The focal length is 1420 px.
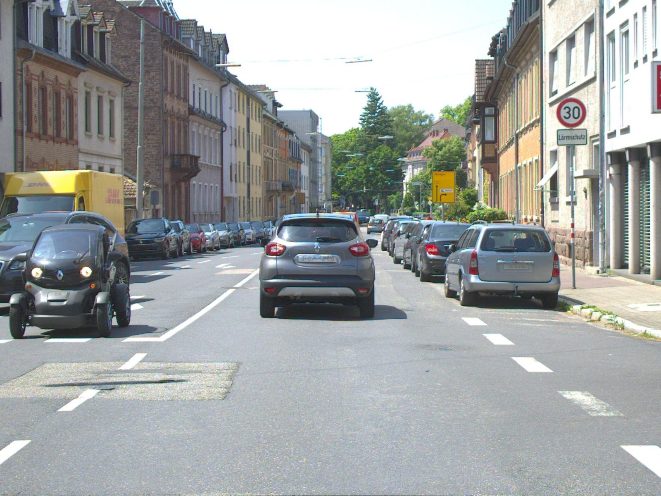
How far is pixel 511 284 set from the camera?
2371cm

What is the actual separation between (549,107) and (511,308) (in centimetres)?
2465

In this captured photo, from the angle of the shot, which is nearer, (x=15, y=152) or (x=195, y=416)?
(x=195, y=416)

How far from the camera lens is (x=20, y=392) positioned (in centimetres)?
1225

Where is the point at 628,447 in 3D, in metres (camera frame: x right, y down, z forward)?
(2.02, 1.35, 9.62)

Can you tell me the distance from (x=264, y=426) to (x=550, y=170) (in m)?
38.2

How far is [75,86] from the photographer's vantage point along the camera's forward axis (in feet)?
190

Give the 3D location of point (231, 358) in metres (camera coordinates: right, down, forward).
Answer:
(-1.06, 1.18, 15.20)

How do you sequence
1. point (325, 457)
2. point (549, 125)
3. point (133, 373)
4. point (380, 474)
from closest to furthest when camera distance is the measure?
point (380, 474) → point (325, 457) → point (133, 373) → point (549, 125)

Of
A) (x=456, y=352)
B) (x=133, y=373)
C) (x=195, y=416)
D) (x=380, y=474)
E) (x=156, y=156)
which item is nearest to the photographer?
(x=380, y=474)

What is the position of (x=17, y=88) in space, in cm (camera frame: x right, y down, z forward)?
(-1105, -560, 4997)

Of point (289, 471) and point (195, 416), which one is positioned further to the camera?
point (195, 416)

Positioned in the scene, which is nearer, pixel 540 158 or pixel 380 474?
pixel 380 474

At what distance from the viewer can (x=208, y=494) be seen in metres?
7.79

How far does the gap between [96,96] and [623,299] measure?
134 ft

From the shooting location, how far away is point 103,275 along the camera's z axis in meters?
18.0

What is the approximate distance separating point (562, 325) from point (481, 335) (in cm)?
210

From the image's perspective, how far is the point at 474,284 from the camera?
24.6m

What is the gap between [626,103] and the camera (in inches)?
1287

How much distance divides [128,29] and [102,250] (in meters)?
50.5

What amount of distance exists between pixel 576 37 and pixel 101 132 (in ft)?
91.6

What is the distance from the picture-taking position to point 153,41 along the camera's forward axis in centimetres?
7940

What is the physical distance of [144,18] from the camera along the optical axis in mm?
79324
